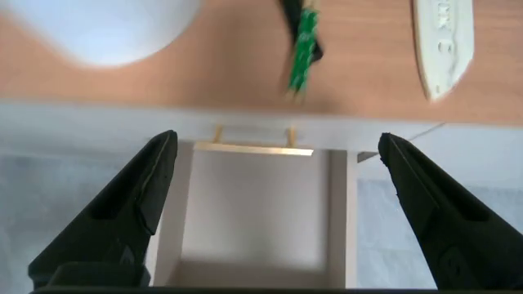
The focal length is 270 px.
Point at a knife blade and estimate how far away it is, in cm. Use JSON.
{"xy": [445, 41], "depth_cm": 22.1}
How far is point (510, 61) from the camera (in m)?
0.229
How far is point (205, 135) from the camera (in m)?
0.303
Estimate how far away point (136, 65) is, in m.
0.224
